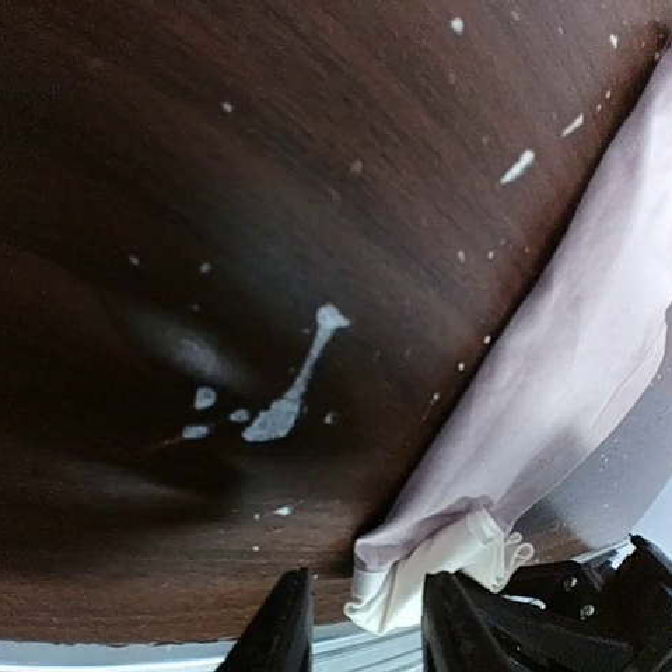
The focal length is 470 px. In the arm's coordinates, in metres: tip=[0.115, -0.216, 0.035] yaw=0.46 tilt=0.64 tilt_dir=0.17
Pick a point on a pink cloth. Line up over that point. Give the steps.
Pink cloth: pixel (578, 353)
Spot straight below the gripper: (304, 505)
Error right in the image: about 0.095 m
Error up in the image: about 0.014 m
Image right, in the arm's axes = (cos(yaw), sin(yaw)) = (cos(0.46), sin(0.46)) = (0.896, 0.444)
Image up, in the arm's axes = (-sin(yaw), cos(yaw)) = (-0.444, 0.896)
Move = error right * image right + error up * image up = 0.095 * (0.896, 0.444) + 0.014 * (-0.444, 0.896) = (0.079, 0.055) m
New position = tip + move = (0.115, -0.216) + (0.079, 0.055) = (0.194, -0.161) m
Distance to move = sqrt(0.079^2 + 0.055^2) = 0.096 m
Lined up already (within 0.02 m)? 0.096 >= 0.02, so no
